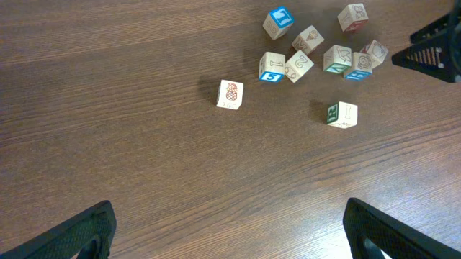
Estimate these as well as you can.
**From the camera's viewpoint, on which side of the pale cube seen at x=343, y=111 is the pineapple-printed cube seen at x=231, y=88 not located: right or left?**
right

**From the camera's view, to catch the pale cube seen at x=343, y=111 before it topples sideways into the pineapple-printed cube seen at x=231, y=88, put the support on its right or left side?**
left

